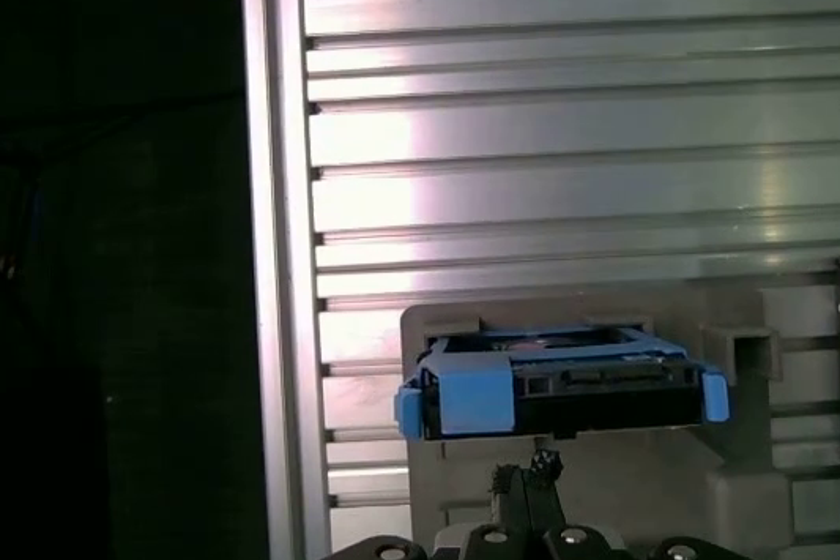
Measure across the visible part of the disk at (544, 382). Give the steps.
Real span ~ 11.3 cm
Edge pixels: (398, 389), (724, 375)
Span in the image = sqrt((724 - 398)**2 + (389 - 375)**2) = 326 px
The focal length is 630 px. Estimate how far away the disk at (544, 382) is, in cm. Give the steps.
Depth = focal length * real span / span in the image = 630 * 11.3 / 326 = 21.8 cm
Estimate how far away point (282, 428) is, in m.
0.375
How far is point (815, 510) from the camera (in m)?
0.377
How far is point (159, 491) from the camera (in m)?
1.183
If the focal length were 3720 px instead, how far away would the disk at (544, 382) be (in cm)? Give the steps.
Depth = focal length * real span / span in the image = 3720 * 11.3 / 326 = 128.9 cm
